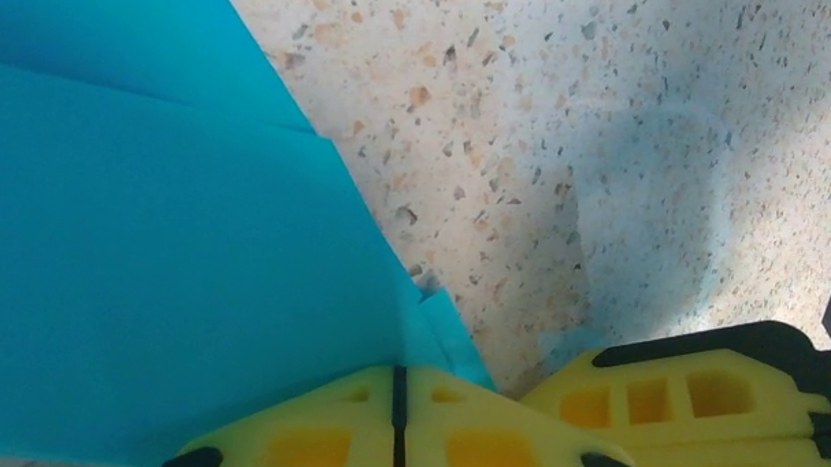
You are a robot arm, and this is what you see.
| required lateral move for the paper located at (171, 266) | Left. |
